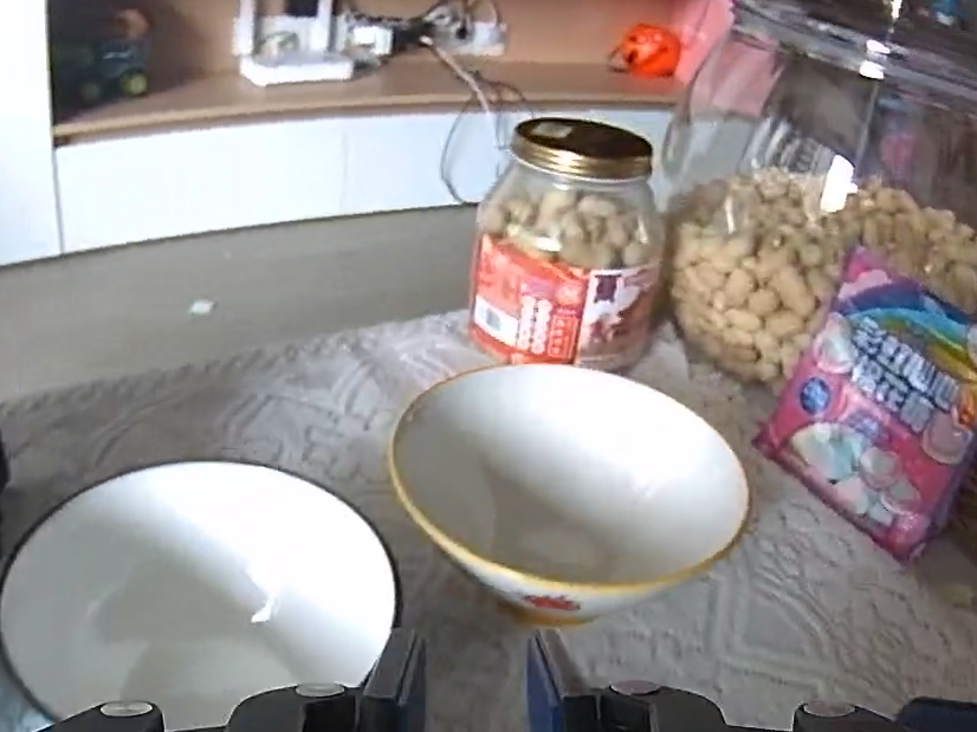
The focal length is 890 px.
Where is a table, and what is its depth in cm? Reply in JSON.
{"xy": [253, 389], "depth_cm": 51.5}
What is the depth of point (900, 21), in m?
0.475
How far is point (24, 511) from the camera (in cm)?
40.3
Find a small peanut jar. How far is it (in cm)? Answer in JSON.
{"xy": [568, 247], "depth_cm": 51.7}
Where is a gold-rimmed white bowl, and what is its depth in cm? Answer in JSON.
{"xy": [568, 478], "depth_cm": 43.4}
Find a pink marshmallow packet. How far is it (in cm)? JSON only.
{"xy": [881, 413], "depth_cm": 45.7}
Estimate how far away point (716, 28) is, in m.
2.005
